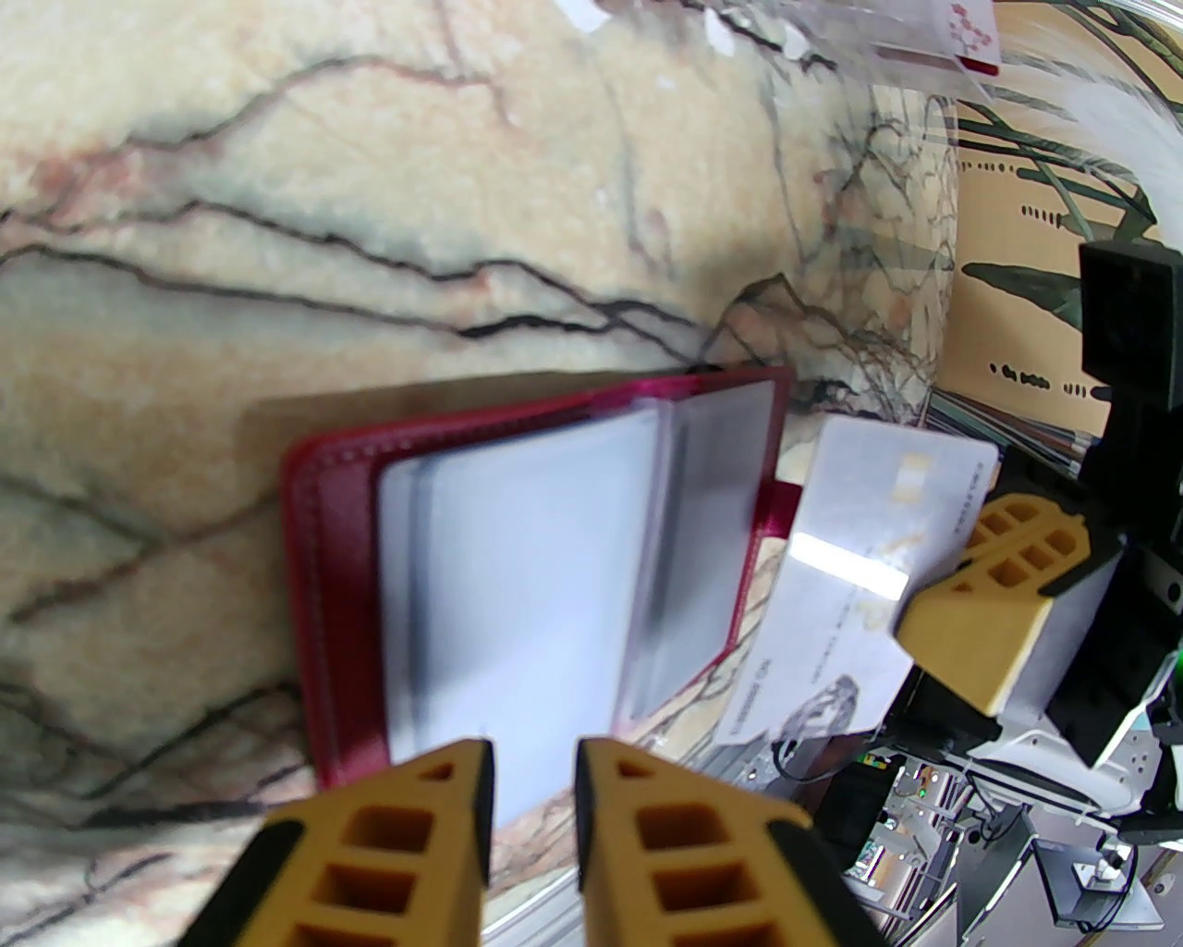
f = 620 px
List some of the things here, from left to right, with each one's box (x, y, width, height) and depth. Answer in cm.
red card holder: [282, 368, 517, 419]; 7.8 cm
clear plastic bag: [727, 0, 273, 102]; 13.5 cm

